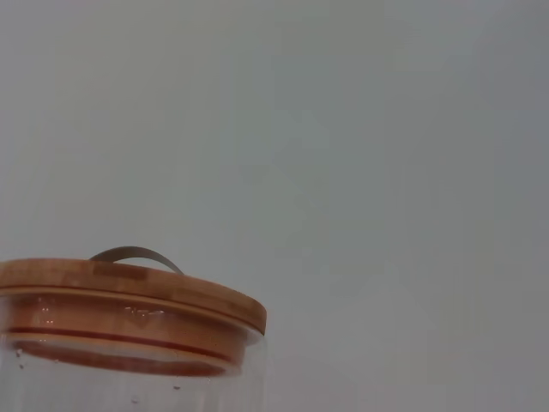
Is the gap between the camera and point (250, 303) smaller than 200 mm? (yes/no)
No
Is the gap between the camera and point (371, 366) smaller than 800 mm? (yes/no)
Yes
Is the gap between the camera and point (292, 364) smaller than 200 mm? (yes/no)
No
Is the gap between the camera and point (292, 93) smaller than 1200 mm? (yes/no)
Yes
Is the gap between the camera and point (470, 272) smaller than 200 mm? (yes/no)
No
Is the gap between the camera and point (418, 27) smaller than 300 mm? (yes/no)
No
